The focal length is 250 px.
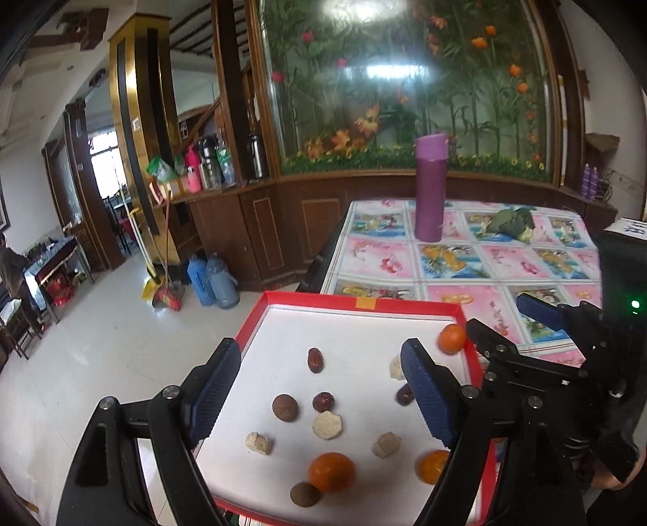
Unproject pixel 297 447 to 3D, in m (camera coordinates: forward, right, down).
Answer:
(0.181, -0.021, 0.154)

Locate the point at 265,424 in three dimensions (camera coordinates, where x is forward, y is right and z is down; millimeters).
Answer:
(203, -53, 143)

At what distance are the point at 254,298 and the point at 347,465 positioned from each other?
1619 millimetres

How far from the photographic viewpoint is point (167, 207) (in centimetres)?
146.9

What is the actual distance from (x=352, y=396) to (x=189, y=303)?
1.843m

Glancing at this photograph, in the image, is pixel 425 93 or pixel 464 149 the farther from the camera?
pixel 464 149

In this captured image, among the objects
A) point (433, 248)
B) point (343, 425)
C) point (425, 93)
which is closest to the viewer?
point (343, 425)

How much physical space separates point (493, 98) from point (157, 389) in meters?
2.554

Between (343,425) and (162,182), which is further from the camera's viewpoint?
(162,182)

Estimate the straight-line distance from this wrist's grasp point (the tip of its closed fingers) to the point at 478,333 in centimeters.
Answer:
11.6

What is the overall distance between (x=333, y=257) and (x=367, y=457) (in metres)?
0.345

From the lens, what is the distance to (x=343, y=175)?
4.259 ft

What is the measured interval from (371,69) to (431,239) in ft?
3.793

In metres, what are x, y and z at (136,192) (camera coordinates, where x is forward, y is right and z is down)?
(1.598, -1.554, -0.687)

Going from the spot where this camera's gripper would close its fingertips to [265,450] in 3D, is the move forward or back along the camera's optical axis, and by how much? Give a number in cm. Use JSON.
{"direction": "forward", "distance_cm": 3.9}

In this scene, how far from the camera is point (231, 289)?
1.596 metres

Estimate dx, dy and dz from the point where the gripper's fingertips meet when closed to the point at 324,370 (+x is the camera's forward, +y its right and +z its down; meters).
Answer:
(0.124, 0.004, 0.069)

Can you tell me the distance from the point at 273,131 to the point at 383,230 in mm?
1126

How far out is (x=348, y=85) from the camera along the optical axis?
3.545ft

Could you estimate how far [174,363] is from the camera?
49.03 inches

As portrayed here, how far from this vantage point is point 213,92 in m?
3.485

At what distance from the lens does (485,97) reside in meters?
0.916

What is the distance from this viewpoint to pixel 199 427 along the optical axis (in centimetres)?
6.6

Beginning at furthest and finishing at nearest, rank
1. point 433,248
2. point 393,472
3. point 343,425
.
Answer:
1. point 433,248
2. point 343,425
3. point 393,472

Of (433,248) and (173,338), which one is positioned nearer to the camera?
(433,248)

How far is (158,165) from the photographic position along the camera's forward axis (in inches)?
54.28

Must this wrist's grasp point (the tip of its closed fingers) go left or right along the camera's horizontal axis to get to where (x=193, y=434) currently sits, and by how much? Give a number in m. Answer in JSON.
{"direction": "left", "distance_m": 0.041}
